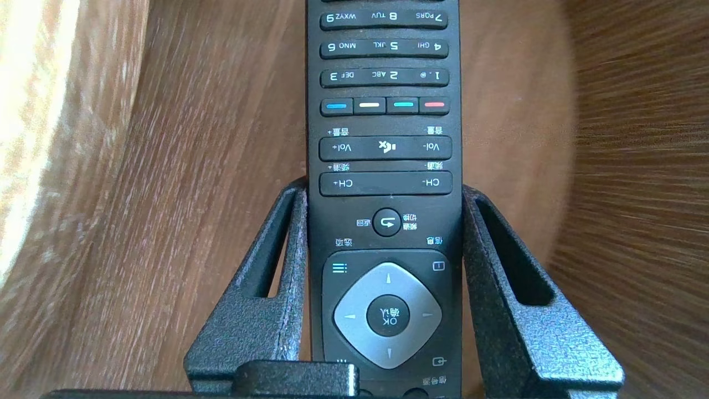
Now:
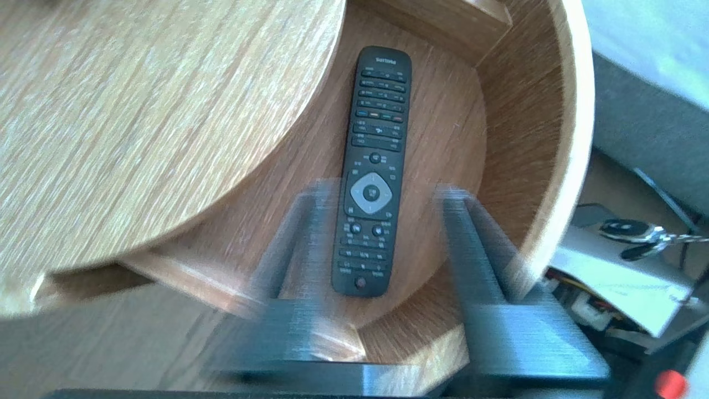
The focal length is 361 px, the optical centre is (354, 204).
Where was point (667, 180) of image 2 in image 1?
out of view
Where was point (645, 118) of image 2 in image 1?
out of view
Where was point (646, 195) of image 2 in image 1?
out of view
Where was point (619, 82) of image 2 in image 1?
out of view
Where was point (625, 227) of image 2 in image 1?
out of view
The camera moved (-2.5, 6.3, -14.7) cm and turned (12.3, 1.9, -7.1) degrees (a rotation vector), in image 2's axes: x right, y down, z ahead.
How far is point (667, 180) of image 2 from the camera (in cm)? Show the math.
Match in image 1: out of view, so can't triangulate
Depth by eye: about 66.6 cm
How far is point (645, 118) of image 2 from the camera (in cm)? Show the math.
Match in image 1: out of view, so can't triangulate
Depth by eye: about 56.5 cm
